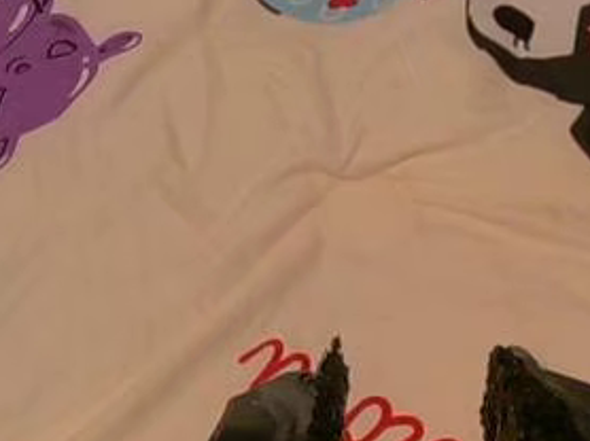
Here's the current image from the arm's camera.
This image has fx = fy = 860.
(1) How far into the scene is the red lettering located at (374, 429), counting from the camera?
Solution: Approximately 262 millimetres
(2) What's the depth to the point at (474, 134)?
Solution: Approximately 316 millimetres
(3) Looking at this photo, what's the depth of the point at (383, 34)?
Solution: Approximately 352 millimetres
(4) I want the one farther from the camera, the point at (529, 92) or the point at (92, 7).
Solution: The point at (92, 7)
(5) Tell me the distance between the camera and the point at (357, 9).
Solution: Approximately 363 millimetres
(6) Depth to the point at (586, 219), please.
Solution: Approximately 286 millimetres
(7) In this picture, how far from the camera is the point at (542, 102)?
Solution: Approximately 317 millimetres
